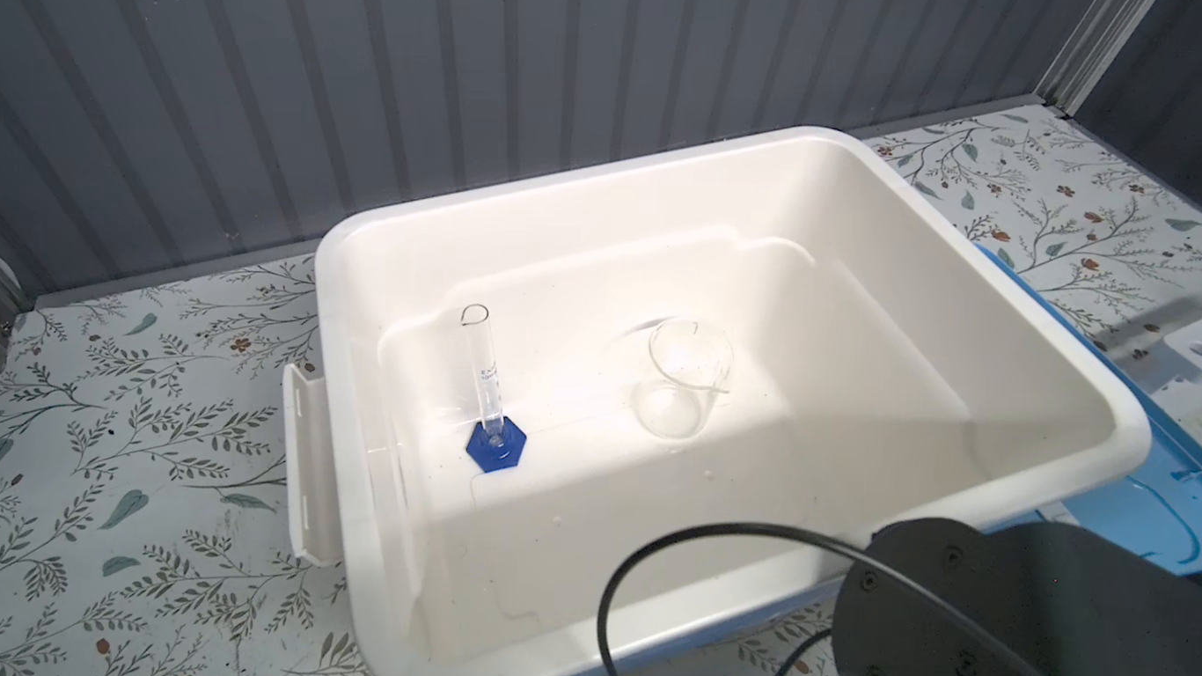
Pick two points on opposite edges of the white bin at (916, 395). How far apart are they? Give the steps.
True span ≈ 34.7 cm
Opposite edges: (291, 514), (981, 254)
Apparent span = sqrt((981 - 291)^2 + (514 - 254)^2) = 737 px
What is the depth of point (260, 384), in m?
0.47
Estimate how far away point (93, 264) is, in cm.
55.5
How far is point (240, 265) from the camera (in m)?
0.55
